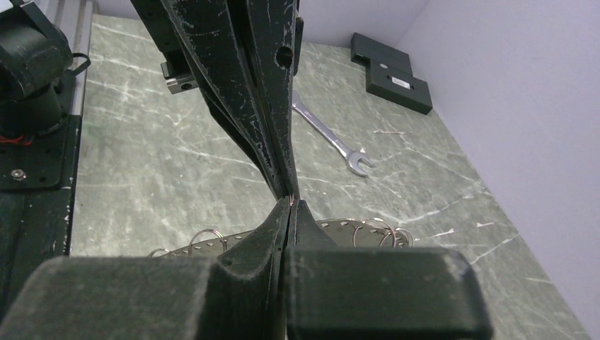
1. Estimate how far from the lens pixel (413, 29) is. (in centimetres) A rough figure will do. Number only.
81
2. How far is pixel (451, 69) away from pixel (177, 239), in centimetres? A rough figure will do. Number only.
68
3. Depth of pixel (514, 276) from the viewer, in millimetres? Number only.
516
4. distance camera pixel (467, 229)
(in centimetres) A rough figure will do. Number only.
54
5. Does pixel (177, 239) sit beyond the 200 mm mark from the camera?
Yes
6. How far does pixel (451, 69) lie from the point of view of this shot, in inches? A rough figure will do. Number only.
28
